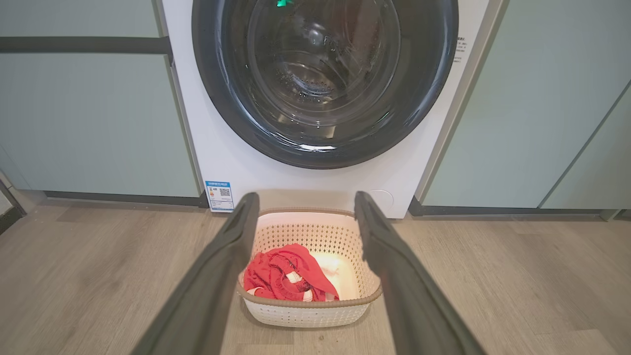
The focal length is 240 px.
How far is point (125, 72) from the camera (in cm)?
49.2
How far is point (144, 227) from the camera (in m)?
0.711
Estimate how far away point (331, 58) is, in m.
0.503
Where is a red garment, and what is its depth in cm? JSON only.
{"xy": [277, 263], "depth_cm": 50.6}
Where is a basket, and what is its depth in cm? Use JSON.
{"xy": [323, 230], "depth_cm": 61.4}
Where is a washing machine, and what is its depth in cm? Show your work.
Position in the image: (318, 79)
Opposite edges: (183, 109), (448, 109)
Span in the image = 448 − 183 = 265 px
Real span ≈ 59.2 cm
Depth = focal length × real span / span in the image = 240 × 59.2 / 265 = 53.6 cm
